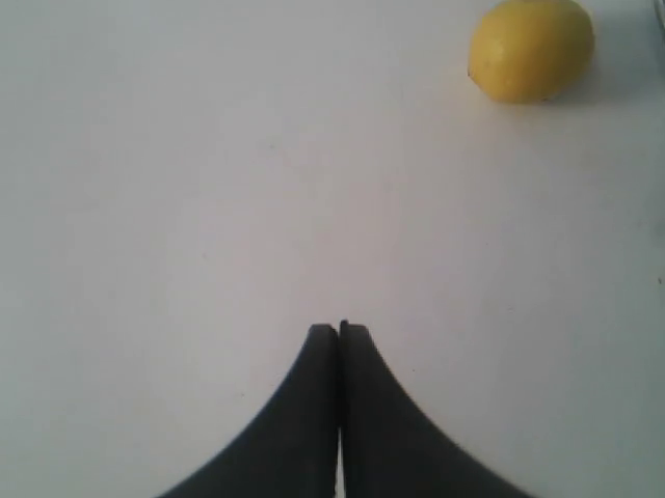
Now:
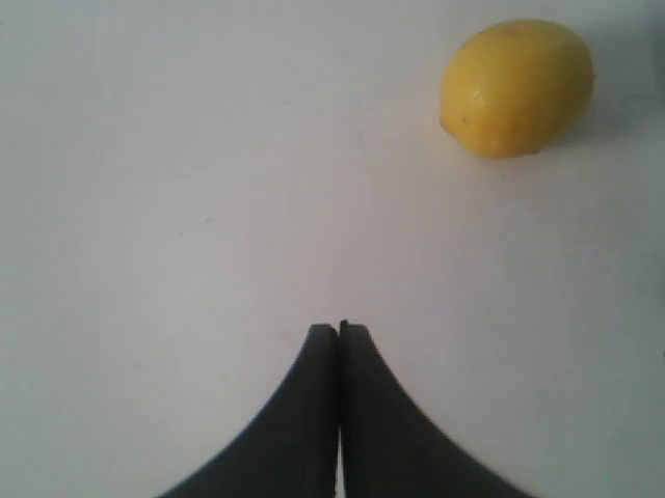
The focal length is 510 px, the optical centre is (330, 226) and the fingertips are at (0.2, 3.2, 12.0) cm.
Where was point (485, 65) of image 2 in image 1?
[505, 20]
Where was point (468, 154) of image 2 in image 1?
[491, 102]
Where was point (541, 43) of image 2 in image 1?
[551, 4]
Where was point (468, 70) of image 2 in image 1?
[491, 24]
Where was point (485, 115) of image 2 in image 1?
[502, 58]
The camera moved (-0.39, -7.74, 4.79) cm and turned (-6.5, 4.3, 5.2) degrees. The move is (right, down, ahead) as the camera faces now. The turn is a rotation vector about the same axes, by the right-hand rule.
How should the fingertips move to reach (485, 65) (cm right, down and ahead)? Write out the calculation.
Same point in image 1: (505, 20)
Lens distortion: small
Corrected for the turn = (505, 20) rotated by (6.5, -4.3, -5.2) degrees = (449, -59)
Parallax in y = -59 - 65 = -124 px
Pixels from centre = -59 - 226 = -285 px
Depth = (focal length * move down - pixels from centre * move ahead) / parallax = (510 * (-7.74) - (-285) * 4.79) / (-124) = (-3947.4 - (-1365.15)) / (-124) = -2582.25 / (-124) = 20.8 cm
Right of the camera = (x - centre x) * depth / focal length = (485 - 330) * 20.8 / 510 = 6.3 cm
Down from the camera = (y - centre y) * depth / focal length = (65 - 226) * 20.8 / 510 = -6.6 cm
Offset = (right, down, depth) - fingertips = (6.3, -6.6, 20.8) - (0.2, 3.2, 12.0) = (6.1, -9.8, 8.8) cm
If I closed now, would that point be between the fingertips? no
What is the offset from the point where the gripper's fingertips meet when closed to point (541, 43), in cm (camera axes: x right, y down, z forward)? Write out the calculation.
Same point in image 1: (551, 4)
Lens distortion: small
Corrected for the turn = (551, 4) rotated by (6.5, -4.3, -5.2) degrees = (495, -80)
Parallax in y = -80 - 43 = -123 px
Pixels from centre = -80 - 226 = -306 px
Depth = (focal length * move down - pixels from centre * move ahead) / parallax = (510 * (-7.74) - (-306) * 4.79) / (-123) = (-3947.4 - (-1465.74)) / (-123) = -2481.66 / (-123) = 20.2 cm
Right of the camera = (x - centre x) * depth / focal length = (541 - 330) * 20.2 / 510 = 8.4 cm
Down from the camera = (y - centre y) * depth / focal length = (43 - 226) * 20.2 / 510 = -7.2 cm
Offset = (right, down, depth) - fingertips = (8.4, -7.2, 20.2) - (0.2, 3.2, 12.0) = (8.2, -10.4, 8.2) cm
If I closed now, would that point be between the fingertips? no
